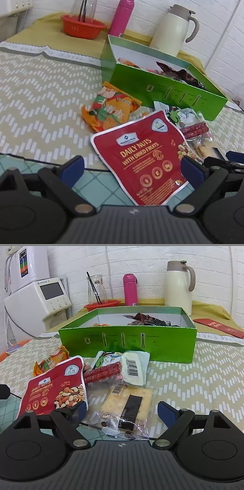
Question: Depth reading at the orange pack @ (111, 108)? In inches, please. Format: JSON
Answer: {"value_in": 10.1}

Question: Compute the depth of the green box @ (167, 92) in camera coordinates. In inches, please. Format: JSON
Answer: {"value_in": 12.3}

Question: Could you estimate how far pixel (241, 96) is from the camera? In inches, please. Format: JSON
Answer: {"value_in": 40.4}

Question: Relative to pixel (121, 184), how far back does pixel (6, 35) sit? In inches, please. Format: JSON
Answer: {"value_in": 13.8}

Question: Which would the camera see as farther away: pixel (110, 91) or pixel (203, 13)? Format: JSON
Answer: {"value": "pixel (203, 13)"}

Question: What is the true 3D distance from the orange pack @ (111, 108) to the green box @ (167, 92)? In inches, please. Format: JSON
Answer: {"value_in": 4.7}

Question: Tell me how far into the scene pixel (0, 126) sits, measured from the camera. In inches, please. Format: JSON
Answer: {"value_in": 7.0}

